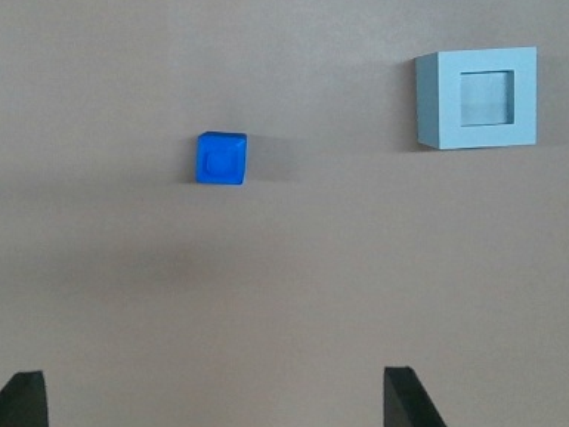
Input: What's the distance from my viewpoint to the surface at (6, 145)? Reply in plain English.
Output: The camera sees the surface at (6, 145) at a depth of 60.1 cm.
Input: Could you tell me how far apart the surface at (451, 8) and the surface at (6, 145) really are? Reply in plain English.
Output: A straight line from the surface at (451, 8) to the surface at (6, 145) would be 49.9 cm long.
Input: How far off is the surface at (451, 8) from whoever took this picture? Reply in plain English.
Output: The surface at (451, 8) has a depth from the camera of 58.9 cm.
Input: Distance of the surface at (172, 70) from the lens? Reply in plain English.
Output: The camera is separated from the surface at (172, 70) by 59.2 cm.
